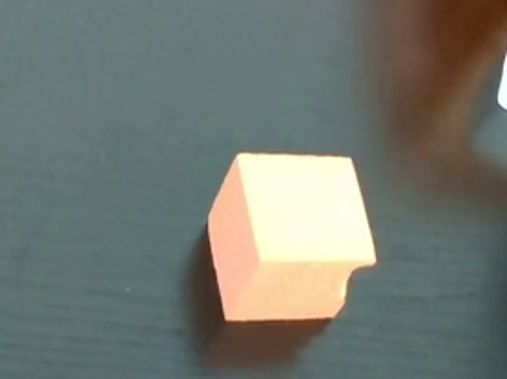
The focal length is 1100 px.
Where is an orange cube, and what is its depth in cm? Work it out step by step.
Pixel: (289, 219)
Opposite edges: (291, 155), (291, 319)
Size in pixels = 319 - 155 = 164 px
Physical size ≈ 5.0 cm
Distance from the camera = focal length × physical size / size in pixels = 1100 × 5.0 / 164 = 33.5 cm
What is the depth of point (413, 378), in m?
0.347
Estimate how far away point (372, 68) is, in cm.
40.9
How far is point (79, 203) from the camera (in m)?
0.336
